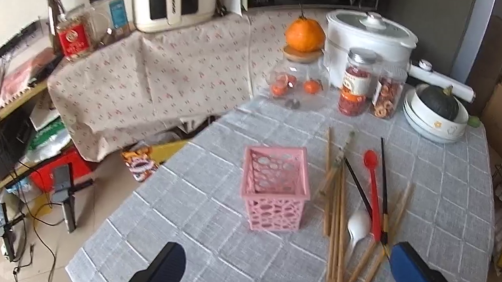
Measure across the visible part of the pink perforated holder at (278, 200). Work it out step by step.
True size ≈ 11.4 cm
Edges: (275, 147), (275, 230)
Size in pixels = 230 − 147 = 83 px
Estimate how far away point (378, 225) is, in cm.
33.7
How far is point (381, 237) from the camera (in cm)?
32.7
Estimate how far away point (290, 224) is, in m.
0.33
